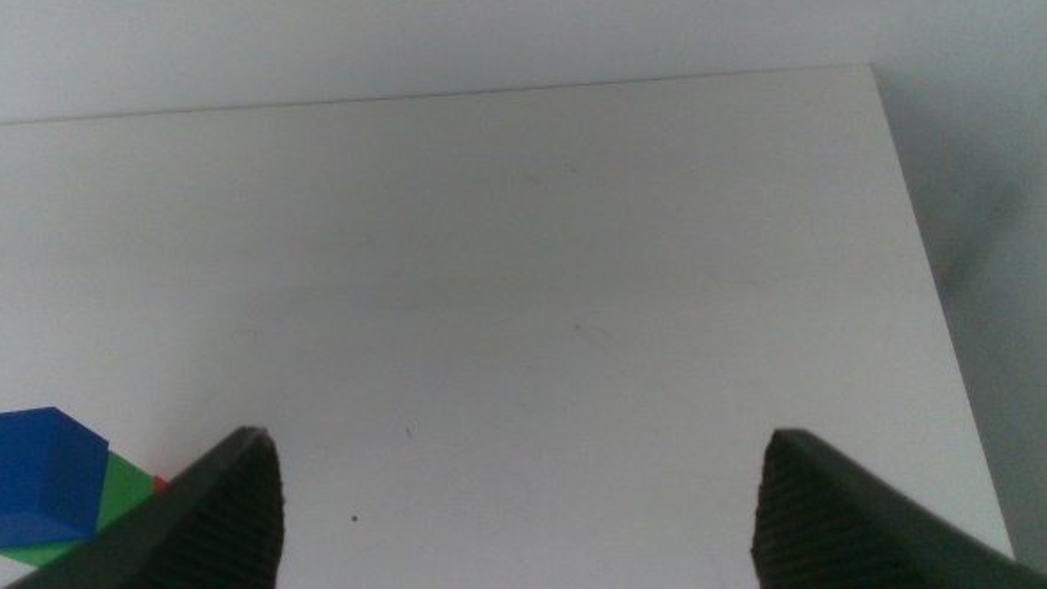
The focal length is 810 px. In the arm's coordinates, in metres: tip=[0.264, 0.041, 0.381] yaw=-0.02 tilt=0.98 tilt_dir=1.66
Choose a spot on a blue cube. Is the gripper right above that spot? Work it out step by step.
Blue cube: at (18, 475)
Where the gripper would land: below the image
Offset right in the image ≈ -0.249 m
Offset up in the image ≈ 0.091 m
Image right, in the arm's axes = (cos(yaw), sin(yaw)) = (cos(-0.02), sin(-0.02)) = (1.000, -0.020)
Image up, in the arm's axes = (-sin(yaw), cos(yaw)) = (0.020, 1.000)
Move = offset right · image right + offset up · image up = -0.249 · (1.000, -0.020) + 0.091 · (0.020, 1.000) = (-0.247, 0.096) m
New position = tip + move = (0.264, 0.041) + (-0.247, 0.096) = (0.017, 0.137) m
Length of the move = √((-0.247)² + 0.096²) = 0.265 m
Lined up (within 0.02 m)? 0.265 ≥ 0.02, so no
